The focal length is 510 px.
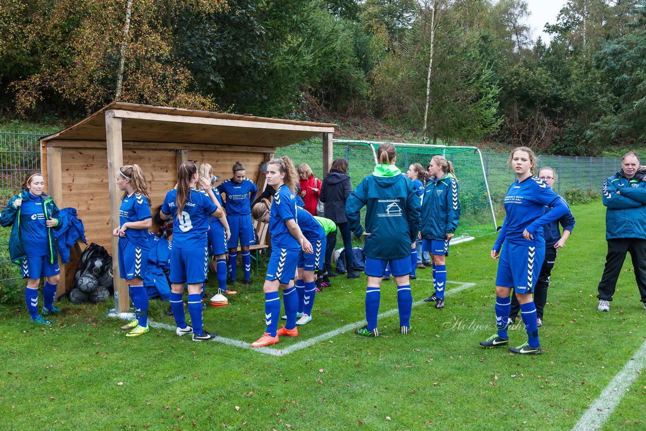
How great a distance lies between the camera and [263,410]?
12.8ft

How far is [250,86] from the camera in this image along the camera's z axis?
19648 millimetres

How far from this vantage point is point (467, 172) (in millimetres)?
14883

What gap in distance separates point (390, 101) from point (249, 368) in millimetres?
23443

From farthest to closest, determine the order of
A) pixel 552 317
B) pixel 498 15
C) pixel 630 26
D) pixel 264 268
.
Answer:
pixel 498 15 > pixel 630 26 > pixel 264 268 > pixel 552 317

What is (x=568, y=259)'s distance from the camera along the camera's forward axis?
411 inches

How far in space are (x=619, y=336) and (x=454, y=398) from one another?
107 inches

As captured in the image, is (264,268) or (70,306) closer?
(70,306)

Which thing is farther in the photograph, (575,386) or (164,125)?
(164,125)

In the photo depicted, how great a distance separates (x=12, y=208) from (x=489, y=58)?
38.4 metres

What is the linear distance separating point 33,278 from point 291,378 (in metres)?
3.91

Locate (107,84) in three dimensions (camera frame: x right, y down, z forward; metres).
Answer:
(-6.77, -4.12, 15.91)

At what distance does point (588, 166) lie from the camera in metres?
26.5

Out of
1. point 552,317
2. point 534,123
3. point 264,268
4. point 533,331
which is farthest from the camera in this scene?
point 534,123

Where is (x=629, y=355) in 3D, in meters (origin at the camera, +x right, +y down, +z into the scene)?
(3.01, 1.38, 4.98)

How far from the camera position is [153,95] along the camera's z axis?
14.6 metres

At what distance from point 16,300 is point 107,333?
203 centimetres

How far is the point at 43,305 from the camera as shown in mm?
7048

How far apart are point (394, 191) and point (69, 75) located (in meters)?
12.5

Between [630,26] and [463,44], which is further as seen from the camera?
[630,26]

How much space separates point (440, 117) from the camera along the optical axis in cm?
2340

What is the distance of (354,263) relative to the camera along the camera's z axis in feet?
30.8

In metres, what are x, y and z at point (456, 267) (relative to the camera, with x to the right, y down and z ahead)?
(2.61, 1.03, 9.94)
